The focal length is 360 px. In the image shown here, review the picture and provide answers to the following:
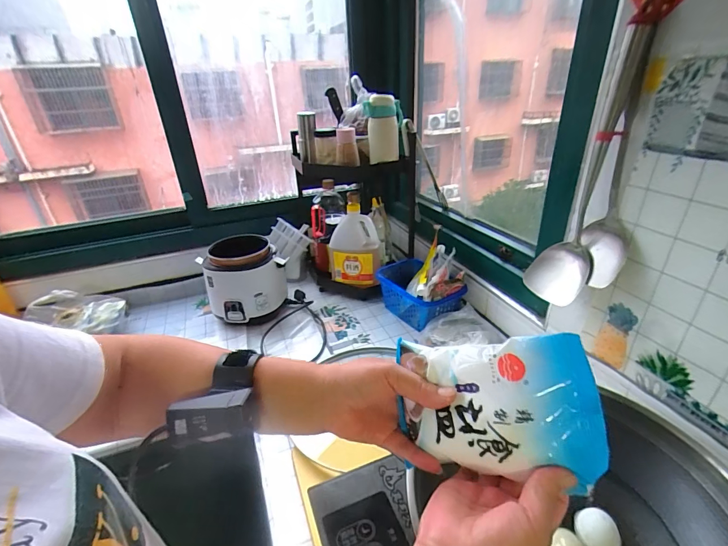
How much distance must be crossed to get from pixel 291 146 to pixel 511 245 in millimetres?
686

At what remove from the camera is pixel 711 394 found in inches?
18.00

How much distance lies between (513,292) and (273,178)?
2.547 ft

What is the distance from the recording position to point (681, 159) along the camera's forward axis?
43.9 cm

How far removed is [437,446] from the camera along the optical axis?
0.302 meters

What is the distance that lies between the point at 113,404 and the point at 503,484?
1.072 ft

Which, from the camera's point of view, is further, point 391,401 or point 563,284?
point 563,284

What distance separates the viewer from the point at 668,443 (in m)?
0.421

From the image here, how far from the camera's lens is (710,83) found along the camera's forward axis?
0.400 m

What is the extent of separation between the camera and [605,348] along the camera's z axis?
0.586 meters

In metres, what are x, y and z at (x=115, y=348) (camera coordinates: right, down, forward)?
(-0.221, 0.067, 0.324)

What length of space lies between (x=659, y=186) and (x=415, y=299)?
499 millimetres

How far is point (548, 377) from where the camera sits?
26.8 centimetres

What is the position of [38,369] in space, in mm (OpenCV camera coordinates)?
(-225, 67, 252)

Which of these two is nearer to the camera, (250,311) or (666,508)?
(666,508)

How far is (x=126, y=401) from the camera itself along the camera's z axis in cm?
30.9

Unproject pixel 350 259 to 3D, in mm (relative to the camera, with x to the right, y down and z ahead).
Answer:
(-37, -37, 1013)

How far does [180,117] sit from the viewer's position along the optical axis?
95.0cm

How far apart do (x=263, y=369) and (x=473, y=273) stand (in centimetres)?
66.5

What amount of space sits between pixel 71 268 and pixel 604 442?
125.7 centimetres

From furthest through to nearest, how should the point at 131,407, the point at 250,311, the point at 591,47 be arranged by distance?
1. the point at 250,311
2. the point at 591,47
3. the point at 131,407

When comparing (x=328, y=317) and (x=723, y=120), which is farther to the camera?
(x=328, y=317)

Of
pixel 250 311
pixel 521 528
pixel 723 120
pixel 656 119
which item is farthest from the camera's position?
pixel 250 311
